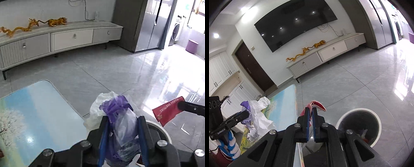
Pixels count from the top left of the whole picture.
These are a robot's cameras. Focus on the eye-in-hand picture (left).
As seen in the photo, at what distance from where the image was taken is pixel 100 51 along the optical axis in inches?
72.58

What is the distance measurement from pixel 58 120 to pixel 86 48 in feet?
5.542

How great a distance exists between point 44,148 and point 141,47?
2078 mm

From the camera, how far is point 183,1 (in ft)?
7.022

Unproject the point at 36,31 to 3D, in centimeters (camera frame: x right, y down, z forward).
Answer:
(-72.9, -54.8, 115.2)

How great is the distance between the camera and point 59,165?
6.6 centimetres

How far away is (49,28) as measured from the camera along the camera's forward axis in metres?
1.260

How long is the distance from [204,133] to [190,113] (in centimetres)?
26.5

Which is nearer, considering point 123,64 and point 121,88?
point 121,88

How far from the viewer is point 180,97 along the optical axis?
222 mm

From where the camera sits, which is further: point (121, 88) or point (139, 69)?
point (139, 69)

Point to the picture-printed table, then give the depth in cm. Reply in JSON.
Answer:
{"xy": [39, 110], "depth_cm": 30.8}

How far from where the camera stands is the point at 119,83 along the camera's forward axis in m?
1.272

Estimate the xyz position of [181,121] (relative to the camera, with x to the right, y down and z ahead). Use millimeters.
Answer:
(674, 336, 910)

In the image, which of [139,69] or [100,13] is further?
[100,13]

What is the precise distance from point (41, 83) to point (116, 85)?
2.957 feet

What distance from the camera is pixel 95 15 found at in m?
1.789

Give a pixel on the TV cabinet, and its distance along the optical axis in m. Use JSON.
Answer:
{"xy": [60, 40], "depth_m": 1.371}

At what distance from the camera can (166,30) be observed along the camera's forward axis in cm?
219.8
